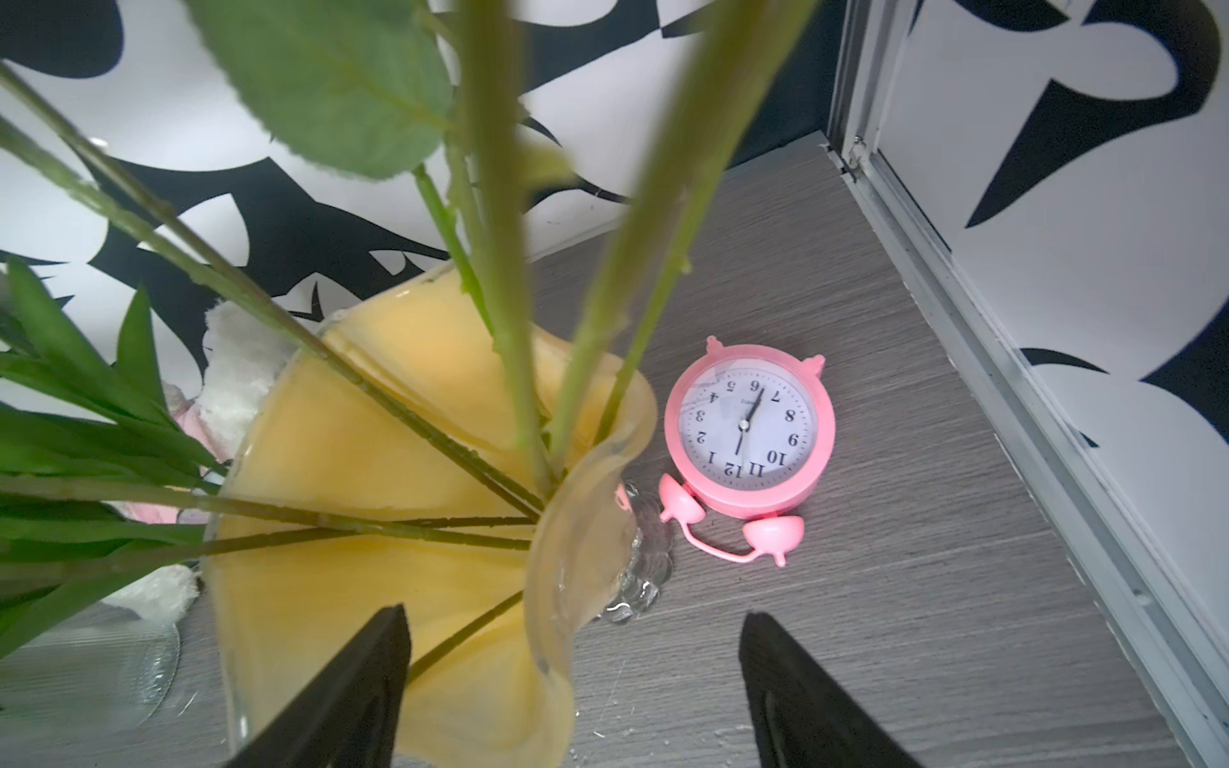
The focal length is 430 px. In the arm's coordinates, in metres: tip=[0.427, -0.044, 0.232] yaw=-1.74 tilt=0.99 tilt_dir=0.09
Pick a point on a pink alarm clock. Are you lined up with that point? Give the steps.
Pink alarm clock: pixel (749, 432)
Where the gripper would land if lowered vertically: (713, 628)
Gap right in the image: about 0.039 m
Gap up in the image: about 0.109 m
Image right, in the arm's axes = (cos(yaw), sin(yaw)) = (cos(-1.74), sin(-1.74)) = (-0.168, -0.986)
Image up, in the arm's axes = (-sin(yaw), cos(yaw)) = (0.986, -0.168)
Move = gap right * image right + gap up * image up = 0.039 * (-0.168, -0.986) + 0.109 * (0.986, -0.168) = (0.101, -0.057) m
Goal = tip + move = (0.427, -0.044) + (0.101, -0.057) = (0.528, -0.101) m
Distance to move = sqrt(0.101^2 + (-0.057)^2) = 0.116 m
Lined up (within 0.02 m)? 0.116 >= 0.02, so no
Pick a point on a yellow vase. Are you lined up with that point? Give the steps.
Yellow vase: pixel (374, 466)
Where the gripper would land if lowered vertically: (713, 628)
Gap right in the image: about -0.102 m
Gap up in the image: about 0.052 m
Image right, in the arm's axes = (cos(yaw), sin(yaw)) = (cos(-1.74), sin(-1.74)) = (-0.168, -0.986)
Image up, in the arm's axes = (-sin(yaw), cos(yaw)) = (0.986, -0.168)
Move = gap right * image right + gap up * image up = -0.102 * (-0.168, -0.986) + 0.052 * (0.986, -0.168) = (0.068, 0.092) m
Goal = tip + move = (0.427, -0.044) + (0.068, 0.092) = (0.495, 0.048) m
Distance to move = sqrt(0.068^2 + 0.092^2) = 0.114 m
Lined up (within 0.02 m)? 0.114 >= 0.02, so no
